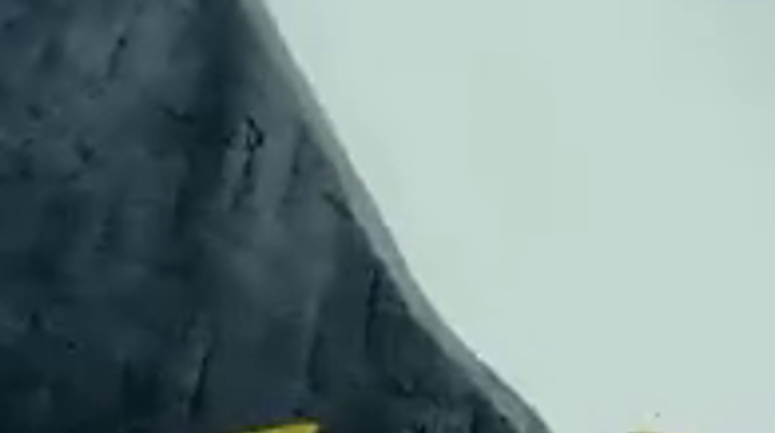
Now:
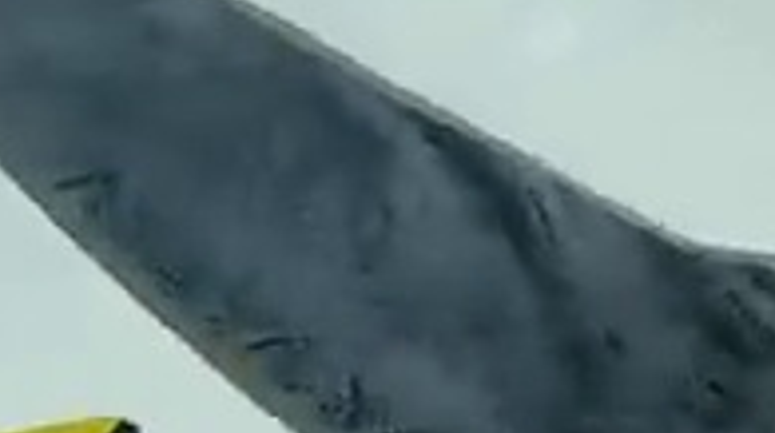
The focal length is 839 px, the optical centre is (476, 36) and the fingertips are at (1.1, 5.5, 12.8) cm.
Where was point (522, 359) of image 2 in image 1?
[57, 348]
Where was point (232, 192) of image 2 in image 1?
out of view
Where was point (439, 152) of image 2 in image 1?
[192, 9]
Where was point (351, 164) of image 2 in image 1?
out of view
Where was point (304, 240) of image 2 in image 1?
out of view
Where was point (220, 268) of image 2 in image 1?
out of view
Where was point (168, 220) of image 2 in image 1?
out of view
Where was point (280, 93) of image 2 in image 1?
out of view
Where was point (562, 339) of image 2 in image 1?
[135, 352]
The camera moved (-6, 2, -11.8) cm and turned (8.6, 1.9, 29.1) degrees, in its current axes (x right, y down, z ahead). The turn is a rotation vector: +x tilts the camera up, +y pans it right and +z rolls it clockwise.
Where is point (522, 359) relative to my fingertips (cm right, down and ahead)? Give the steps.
Same point in image 1: (57, 348)
Lens distortion: too large to triangulate
Depth ≈ 25.1 cm
Right of the camera ≈ 1.5 cm
Down from the camera ≈ 10.2 cm
From the fingertips = (right, down, depth) - fingertips = (1.5, 10.2, 25.1) - (1.1, 5.5, 12.8) = (0.4, 4.7, 12.3) cm
Between the fingers? no
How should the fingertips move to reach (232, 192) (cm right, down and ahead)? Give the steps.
Same point in image 1: out of view, so can't triangulate
Depth ≈ 29.4 cm
Right of the camera ≈ -8.9 cm
Down from the camera ≈ 5.7 cm
From the fingertips = (right, down, depth) - fingertips = (-8.9, 5.7, 29.4) - (1.1, 5.5, 12.8) = (-10.0, 0.2, 16.6) cm
Between the fingers? no
